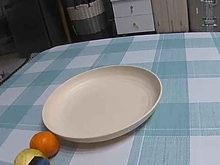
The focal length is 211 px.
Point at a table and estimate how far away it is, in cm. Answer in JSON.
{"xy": [213, 104], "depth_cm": 32.9}
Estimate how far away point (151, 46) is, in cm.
56.2
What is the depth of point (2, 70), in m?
2.33
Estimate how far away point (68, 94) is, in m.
0.39
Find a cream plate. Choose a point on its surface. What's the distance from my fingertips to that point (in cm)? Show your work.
Where the fingertips would meet: pixel (138, 159), depth ~ 12.9 cm
Cream plate: pixel (73, 118), depth ~ 34.7 cm
Ahead = object depth - fingertip depth = 34.7 - 12.9 = 21.8 cm
Right of the fingertips ~ -11.0 cm
Down from the fingertips ~ -0.8 cm
Straight-line distance = sqrt(ahead**2 + right**2 + down**2) = sqrt(21.8**2 + (-11.0)**2 + (-0.8)**2) = 24.4 cm
